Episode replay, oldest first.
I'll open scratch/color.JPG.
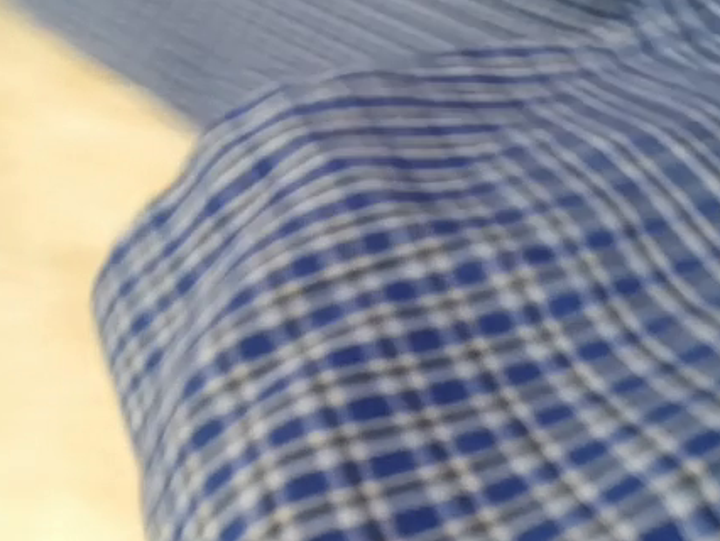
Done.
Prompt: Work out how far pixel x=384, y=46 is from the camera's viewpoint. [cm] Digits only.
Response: 25.3

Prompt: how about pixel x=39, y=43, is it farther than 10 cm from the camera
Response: Yep.

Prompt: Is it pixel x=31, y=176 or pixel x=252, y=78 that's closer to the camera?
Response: pixel x=252, y=78

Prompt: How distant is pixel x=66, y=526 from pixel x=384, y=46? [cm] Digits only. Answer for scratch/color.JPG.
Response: 18.5

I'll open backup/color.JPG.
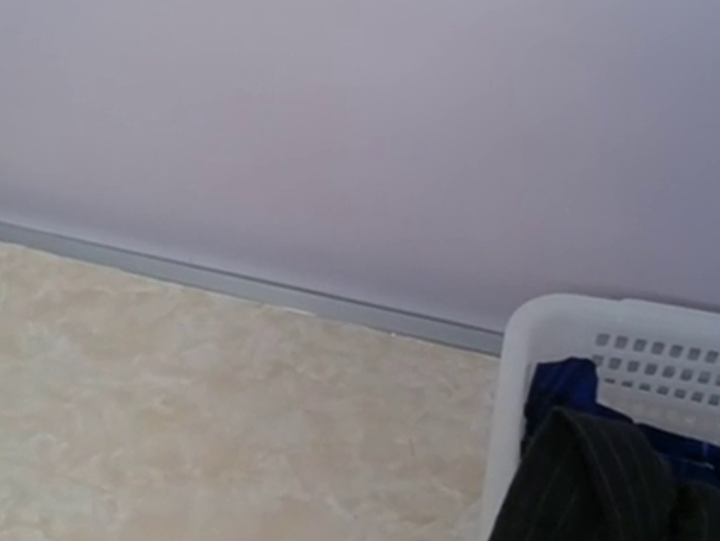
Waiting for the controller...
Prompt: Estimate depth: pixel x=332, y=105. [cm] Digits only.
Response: 52.0

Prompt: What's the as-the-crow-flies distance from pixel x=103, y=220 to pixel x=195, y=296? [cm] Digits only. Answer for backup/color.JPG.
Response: 10.3

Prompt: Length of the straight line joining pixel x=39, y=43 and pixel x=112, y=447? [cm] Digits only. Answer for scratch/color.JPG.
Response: 17.8

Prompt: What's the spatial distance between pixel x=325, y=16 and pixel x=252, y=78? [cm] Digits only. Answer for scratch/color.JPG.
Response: 3.1

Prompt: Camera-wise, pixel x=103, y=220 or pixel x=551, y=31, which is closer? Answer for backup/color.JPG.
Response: pixel x=551, y=31

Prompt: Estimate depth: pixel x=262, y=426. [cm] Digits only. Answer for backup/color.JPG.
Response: 51.5

